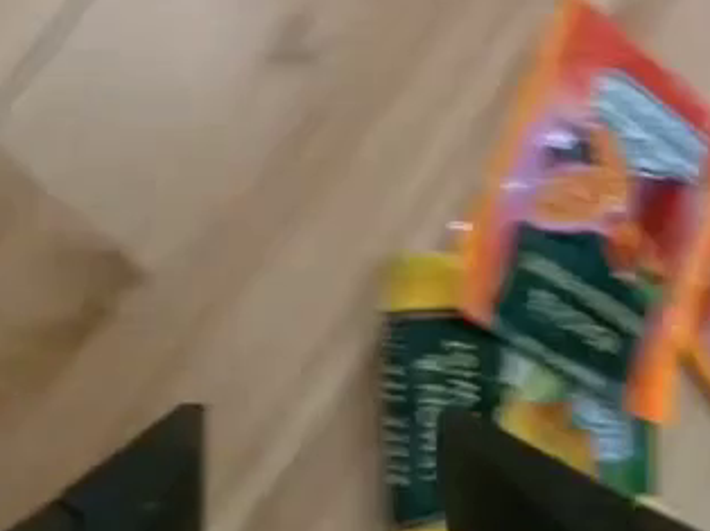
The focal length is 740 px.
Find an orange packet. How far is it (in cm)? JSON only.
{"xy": [609, 157], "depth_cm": 16.4}
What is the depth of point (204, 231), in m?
0.13
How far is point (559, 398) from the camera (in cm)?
16.3
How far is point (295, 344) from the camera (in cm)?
14.0
